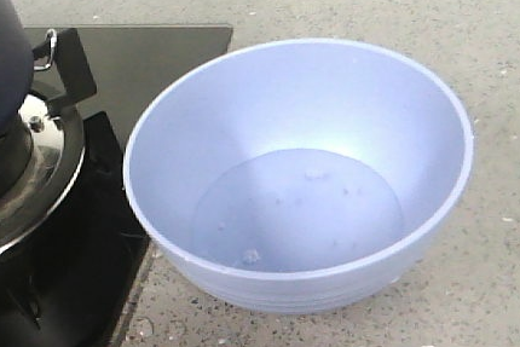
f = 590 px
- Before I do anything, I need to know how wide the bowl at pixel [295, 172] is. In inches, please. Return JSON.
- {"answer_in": 5.5}
